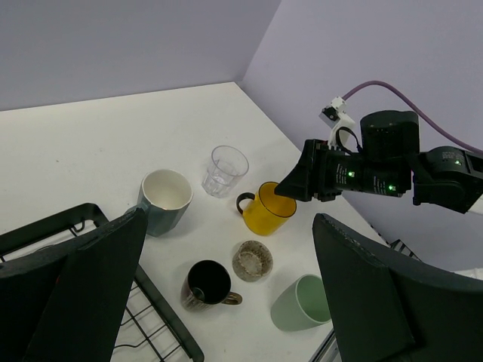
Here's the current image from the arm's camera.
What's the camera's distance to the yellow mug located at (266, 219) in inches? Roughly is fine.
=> Approximately 23 in.
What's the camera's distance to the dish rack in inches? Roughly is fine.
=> Approximately 17 in.
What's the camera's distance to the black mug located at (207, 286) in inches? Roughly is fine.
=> Approximately 19 in.
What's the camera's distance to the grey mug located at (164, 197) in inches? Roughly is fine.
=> Approximately 20 in.
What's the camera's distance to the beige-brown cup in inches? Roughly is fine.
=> Approximately 23 in.
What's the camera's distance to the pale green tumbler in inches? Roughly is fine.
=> Approximately 18 in.
